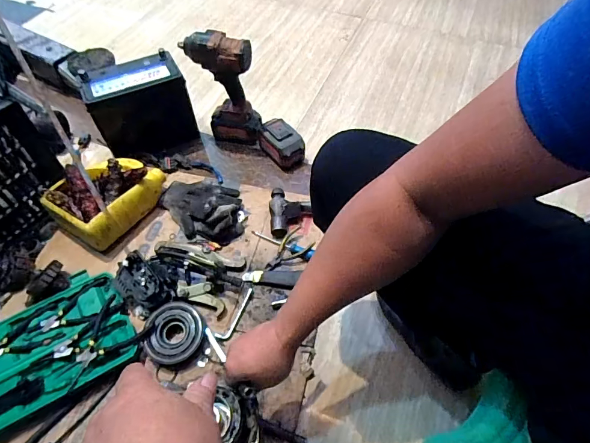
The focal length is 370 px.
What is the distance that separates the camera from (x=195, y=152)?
3.346 ft

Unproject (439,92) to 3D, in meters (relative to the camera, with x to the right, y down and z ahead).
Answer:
(0.471, -0.419, 1.208)

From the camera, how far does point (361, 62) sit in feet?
4.509

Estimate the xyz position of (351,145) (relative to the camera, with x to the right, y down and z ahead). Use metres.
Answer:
(0.075, -0.101, 0.492)

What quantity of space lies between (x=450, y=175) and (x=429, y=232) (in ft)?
0.237

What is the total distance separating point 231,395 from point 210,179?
559mm

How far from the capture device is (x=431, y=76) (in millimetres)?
1283

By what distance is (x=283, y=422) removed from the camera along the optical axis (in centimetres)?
63.9

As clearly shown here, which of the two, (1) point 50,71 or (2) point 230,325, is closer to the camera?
(2) point 230,325

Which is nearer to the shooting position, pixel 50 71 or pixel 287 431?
pixel 287 431

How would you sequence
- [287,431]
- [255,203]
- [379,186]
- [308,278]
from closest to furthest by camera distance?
[379,186], [308,278], [287,431], [255,203]

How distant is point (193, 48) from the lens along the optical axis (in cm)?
84.4

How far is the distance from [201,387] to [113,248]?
0.674 metres

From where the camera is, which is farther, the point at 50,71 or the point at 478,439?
the point at 50,71

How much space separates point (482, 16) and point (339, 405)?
67.95 inches

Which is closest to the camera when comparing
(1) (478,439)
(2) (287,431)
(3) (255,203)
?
(1) (478,439)

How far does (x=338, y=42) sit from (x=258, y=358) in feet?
4.258

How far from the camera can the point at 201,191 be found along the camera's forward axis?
0.892 metres

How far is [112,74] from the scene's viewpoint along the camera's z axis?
88.3 cm

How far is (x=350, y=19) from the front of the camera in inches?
59.75

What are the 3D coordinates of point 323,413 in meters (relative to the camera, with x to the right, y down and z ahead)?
(0.051, 0.339, 0.657)

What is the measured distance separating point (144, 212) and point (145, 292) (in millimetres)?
230

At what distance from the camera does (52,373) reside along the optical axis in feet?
2.188
